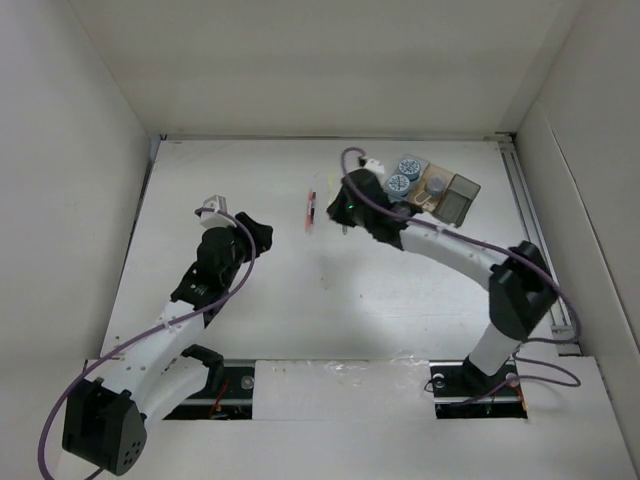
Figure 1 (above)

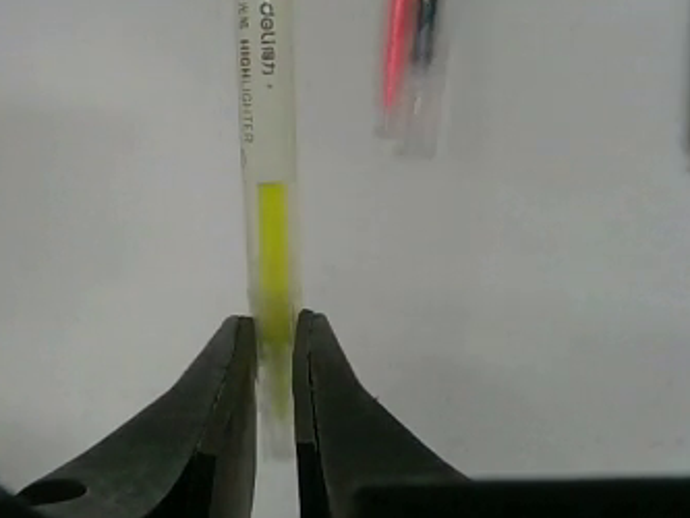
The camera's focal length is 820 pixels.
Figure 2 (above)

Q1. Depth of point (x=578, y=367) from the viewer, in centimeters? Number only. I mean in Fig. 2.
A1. 26.8

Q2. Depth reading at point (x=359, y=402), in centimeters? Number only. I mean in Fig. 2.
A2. 10.1

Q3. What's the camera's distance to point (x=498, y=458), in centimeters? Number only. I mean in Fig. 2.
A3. 28.3

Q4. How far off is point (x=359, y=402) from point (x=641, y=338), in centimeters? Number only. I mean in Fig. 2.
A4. 18.2

